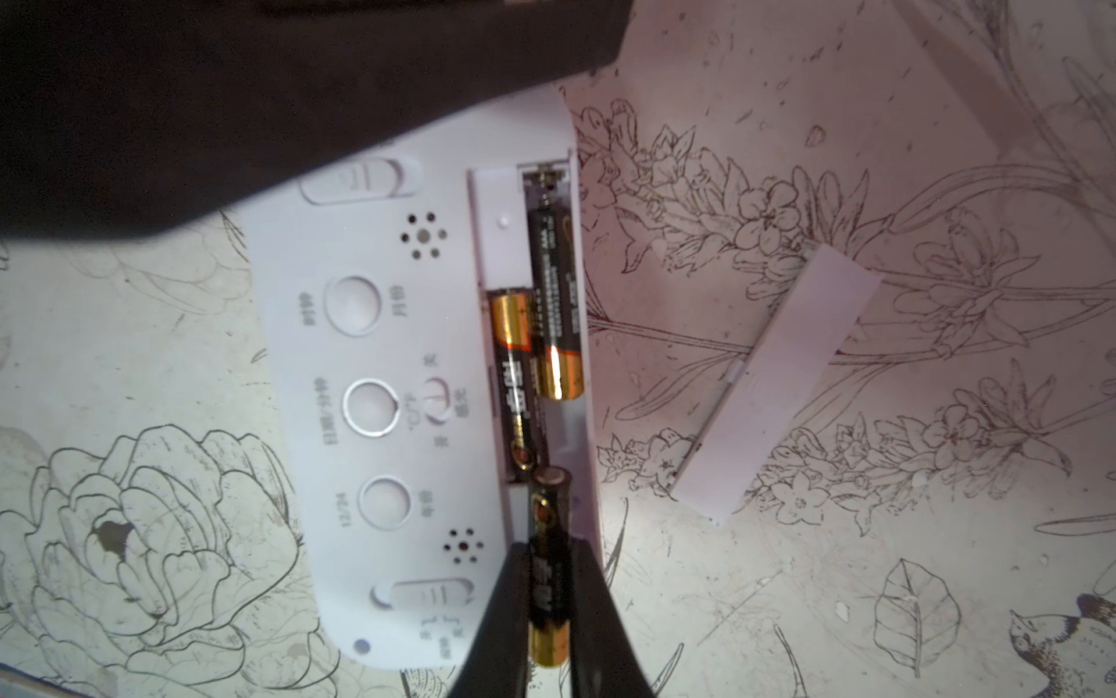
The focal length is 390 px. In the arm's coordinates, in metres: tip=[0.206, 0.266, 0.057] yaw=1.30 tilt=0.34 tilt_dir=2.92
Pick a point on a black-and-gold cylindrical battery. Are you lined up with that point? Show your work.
Black-and-gold cylindrical battery: at (547, 545)
Where the gripper would land: (550, 566)
Error right in the picture ≈ -0.001 m
Error up in the picture ≈ 0.009 m
Picture right, in the arm's axes = (cos(yaw), sin(yaw)) = (cos(1.30), sin(1.30)) = (0.267, 0.964)
Picture up, in the arm's axes = (-sin(yaw), cos(yaw)) = (-0.964, 0.267)
Move = error right · picture right + error up · picture up = -0.001 · (0.267, 0.964) + 0.009 · (-0.964, 0.267) = (-0.009, 0.001) m
Goal = tip + move = (0.206, 0.266) + (-0.009, 0.001) = (0.197, 0.267) m
Length of the move = √((-0.009)² + 0.001²) = 0.009 m
Lined up (within 0.02 m)? 0.009 < 0.02, so yes
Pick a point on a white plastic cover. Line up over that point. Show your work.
White plastic cover: at (780, 388)
Where the gripper would land: (550, 566)
Error right in the picture ≈ 0.078 m
Error up in the picture ≈ 0.031 m
Picture right, in the arm's axes = (cos(yaw), sin(yaw)) = (cos(1.30), sin(1.30)) = (0.267, 0.964)
Picture up, in the arm's axes = (-sin(yaw), cos(yaw)) = (-0.964, 0.267)
Move = error right · picture right + error up · picture up = 0.078 · (0.267, 0.964) + 0.031 · (-0.964, 0.267) = (-0.009, 0.083) m
Goal = tip + move = (0.206, 0.266) + (-0.009, 0.083) = (0.197, 0.349) m
Length of the move = √((-0.009)² + 0.083²) = 0.083 m
Already lined up (within 0.02 m)? 0.083 ≥ 0.02, so no
